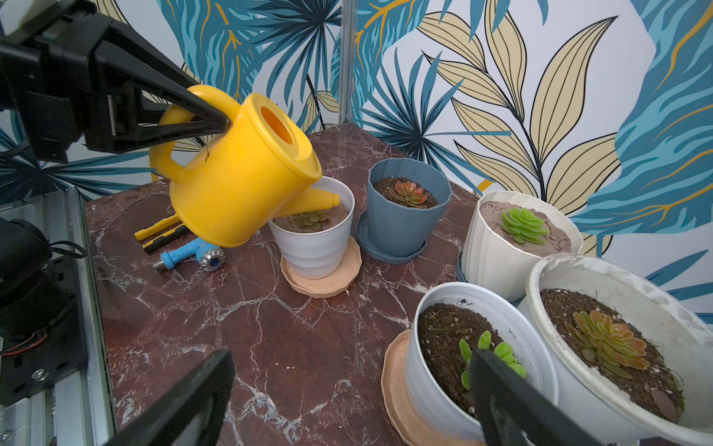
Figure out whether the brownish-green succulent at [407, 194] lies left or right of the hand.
It's right for the brownish-green succulent at [407, 194].
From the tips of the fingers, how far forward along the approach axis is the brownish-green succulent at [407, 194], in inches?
Roughly 12.7 in.
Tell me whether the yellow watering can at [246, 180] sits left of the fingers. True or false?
True
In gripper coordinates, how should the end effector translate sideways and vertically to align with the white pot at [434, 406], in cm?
The in-plane displacement from the gripper axis to the white pot at [434, 406] amounts to 7.4 cm right and 15.0 cm down.
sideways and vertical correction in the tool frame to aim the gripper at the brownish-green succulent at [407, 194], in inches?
Move the gripper 3.5 in right and 2.4 in down.
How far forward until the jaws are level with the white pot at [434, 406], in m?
Looks like 0.068 m.
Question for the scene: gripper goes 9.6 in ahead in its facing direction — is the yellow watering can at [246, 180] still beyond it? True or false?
False
